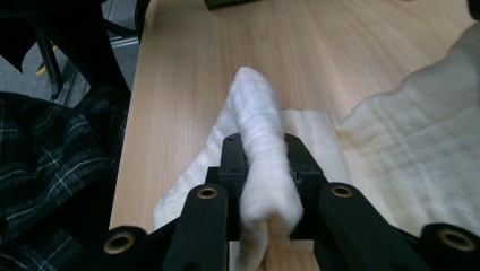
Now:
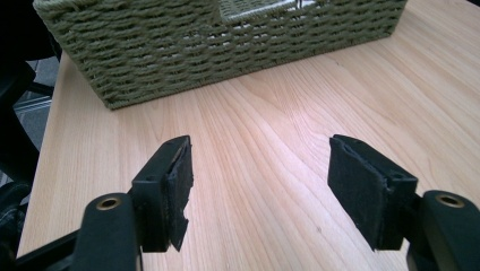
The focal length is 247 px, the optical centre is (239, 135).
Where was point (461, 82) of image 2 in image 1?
out of view
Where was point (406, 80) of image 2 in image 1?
out of view
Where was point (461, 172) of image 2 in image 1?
out of view
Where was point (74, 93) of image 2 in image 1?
out of view
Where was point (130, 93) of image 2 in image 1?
out of view
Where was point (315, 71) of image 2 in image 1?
out of view
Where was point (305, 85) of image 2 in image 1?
out of view
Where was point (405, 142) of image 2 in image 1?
out of view
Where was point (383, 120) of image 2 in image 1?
out of view
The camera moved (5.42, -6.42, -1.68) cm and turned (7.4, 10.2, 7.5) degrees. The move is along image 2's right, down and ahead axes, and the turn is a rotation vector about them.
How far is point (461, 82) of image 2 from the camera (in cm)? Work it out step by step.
Same point in image 1: out of view, so can't triangulate
Estimated depth ≈ 27.1 cm
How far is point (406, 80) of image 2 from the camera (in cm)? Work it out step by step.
Same point in image 1: out of view, so can't triangulate
Estimated depth ≈ 28.0 cm
